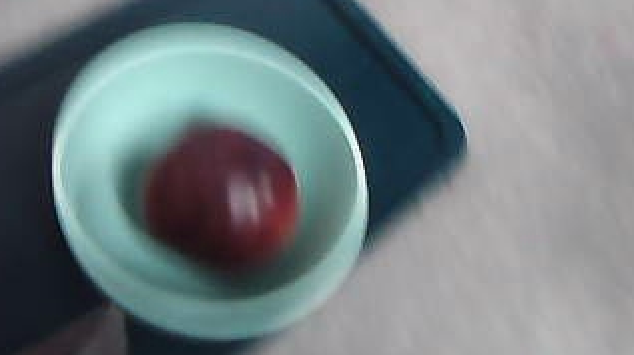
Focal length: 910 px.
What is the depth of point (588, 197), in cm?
49.7
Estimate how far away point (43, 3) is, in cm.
42.8
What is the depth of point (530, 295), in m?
0.453
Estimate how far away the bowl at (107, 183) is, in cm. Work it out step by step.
Physical size ≈ 12.3 cm
Edge pixels: (55, 182), (366, 182)
Size in the image = 366 - 55 = 311 px
Depth = focal length × physical size / size in the image = 910 × 12.3 / 311 = 36.0 cm
